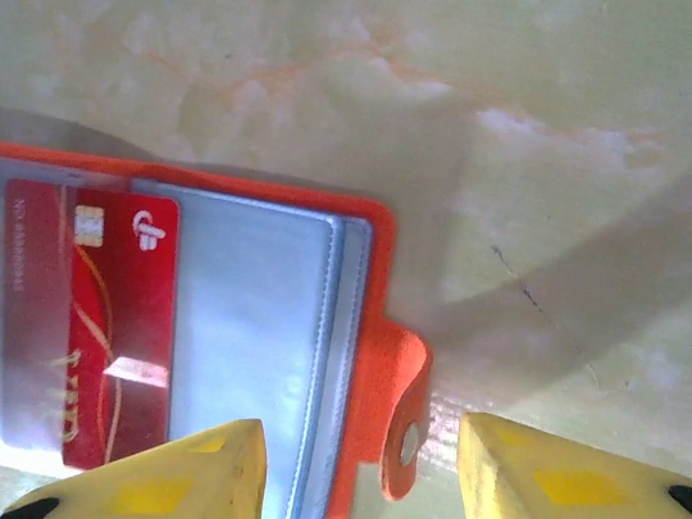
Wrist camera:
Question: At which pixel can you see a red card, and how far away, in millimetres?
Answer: column 118, row 322, 144 millimetres

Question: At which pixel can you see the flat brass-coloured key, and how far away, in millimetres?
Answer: Not visible

